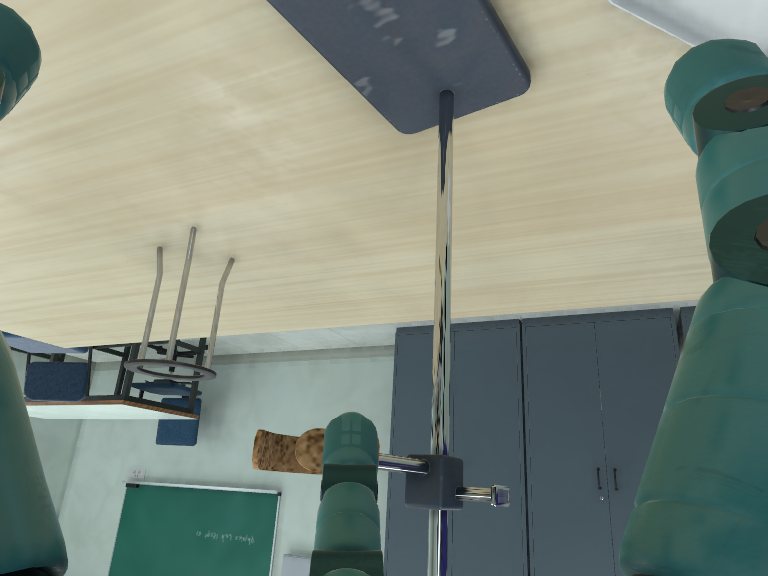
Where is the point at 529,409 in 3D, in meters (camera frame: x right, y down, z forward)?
(0.961, 0.803, 3.592)

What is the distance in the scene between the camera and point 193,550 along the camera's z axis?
15.855ft

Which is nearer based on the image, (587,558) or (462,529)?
(587,558)

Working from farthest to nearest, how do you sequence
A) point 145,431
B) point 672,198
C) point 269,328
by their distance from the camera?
point 145,431, point 269,328, point 672,198

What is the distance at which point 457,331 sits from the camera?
4.00 metres

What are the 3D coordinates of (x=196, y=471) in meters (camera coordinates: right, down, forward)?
(-1.770, 1.732, 5.134)

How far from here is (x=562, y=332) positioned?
12.059ft

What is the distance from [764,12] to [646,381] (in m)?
3.36

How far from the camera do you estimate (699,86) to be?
103 mm

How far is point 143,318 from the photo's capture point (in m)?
1.22

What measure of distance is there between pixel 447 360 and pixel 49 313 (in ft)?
3.84

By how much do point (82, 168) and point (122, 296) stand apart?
50.2 centimetres

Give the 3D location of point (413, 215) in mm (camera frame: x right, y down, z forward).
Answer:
(38, -93, 698)

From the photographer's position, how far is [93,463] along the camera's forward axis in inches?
224.82

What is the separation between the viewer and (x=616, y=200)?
0.64 m

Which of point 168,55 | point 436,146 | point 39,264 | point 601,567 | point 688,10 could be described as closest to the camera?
point 688,10

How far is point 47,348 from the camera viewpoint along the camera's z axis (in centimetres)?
364.5

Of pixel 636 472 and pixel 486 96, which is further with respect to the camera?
pixel 636 472

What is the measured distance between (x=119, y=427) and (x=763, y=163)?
6501 millimetres

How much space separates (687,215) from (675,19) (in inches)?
12.94

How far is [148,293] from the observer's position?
1055mm

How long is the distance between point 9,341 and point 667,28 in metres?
4.11
